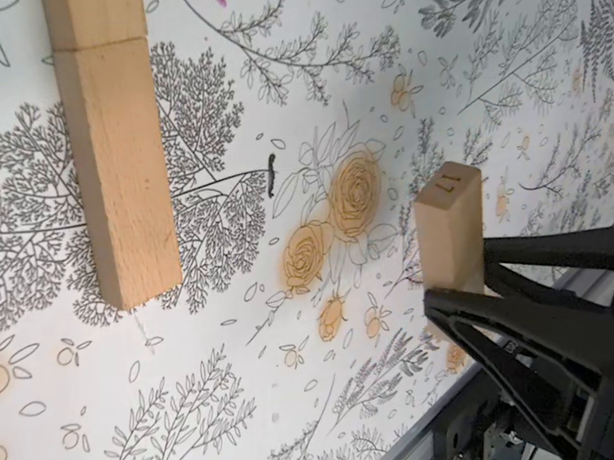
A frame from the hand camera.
front-most of pixel x=159, y=291, pixel x=199, y=386 = Pixel x=159, y=291.
deeper object, pixel x=123, y=377 vs pixel x=411, y=2 = Pixel x=411, y=2.
pixel x=317, y=159 depth value = 10.3 in.
distance from pixel x=331, y=170 to pixel x=411, y=2 = 3.4 in.
pixel x=325, y=405 depth (from camera) = 11.8 in.
pixel x=331, y=170 camera depth = 10.7 in.
range pixel x=199, y=386 to pixel x=159, y=291 = 2.2 in.
